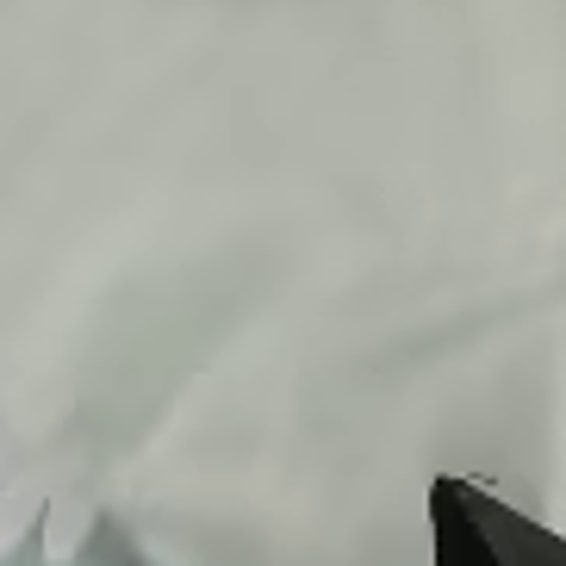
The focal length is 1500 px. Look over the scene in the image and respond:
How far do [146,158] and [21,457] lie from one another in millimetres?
69

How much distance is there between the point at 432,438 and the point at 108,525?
99 mm

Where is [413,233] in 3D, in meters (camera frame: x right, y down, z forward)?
(0.031, -0.012, 0.354)

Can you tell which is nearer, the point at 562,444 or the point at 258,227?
the point at 258,227

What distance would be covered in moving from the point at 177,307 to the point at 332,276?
43 millimetres

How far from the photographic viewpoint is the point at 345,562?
40.2 centimetres

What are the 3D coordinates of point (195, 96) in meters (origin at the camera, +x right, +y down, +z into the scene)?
(-0.017, -0.037, 0.297)

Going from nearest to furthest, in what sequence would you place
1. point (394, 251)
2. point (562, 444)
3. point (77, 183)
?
point (77, 183), point (394, 251), point (562, 444)

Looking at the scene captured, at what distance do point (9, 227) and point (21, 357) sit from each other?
0.03 meters

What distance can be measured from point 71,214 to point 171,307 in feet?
0.12

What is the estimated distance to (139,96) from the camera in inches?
11.36

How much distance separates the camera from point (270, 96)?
30.8cm

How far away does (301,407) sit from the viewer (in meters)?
0.36

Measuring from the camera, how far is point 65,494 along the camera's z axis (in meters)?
0.33

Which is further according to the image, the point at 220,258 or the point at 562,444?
the point at 562,444

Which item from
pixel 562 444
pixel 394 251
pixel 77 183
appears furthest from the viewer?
pixel 562 444

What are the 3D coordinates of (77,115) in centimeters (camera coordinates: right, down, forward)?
(-3.9, -3.2, 28.2)

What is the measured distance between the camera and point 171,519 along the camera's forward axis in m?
0.35

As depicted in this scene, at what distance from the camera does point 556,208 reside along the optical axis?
0.38 m

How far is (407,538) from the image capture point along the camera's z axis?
1.361ft

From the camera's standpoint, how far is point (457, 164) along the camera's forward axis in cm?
35.3

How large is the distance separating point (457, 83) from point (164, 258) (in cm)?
8.1

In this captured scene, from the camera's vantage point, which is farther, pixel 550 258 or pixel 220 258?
pixel 550 258
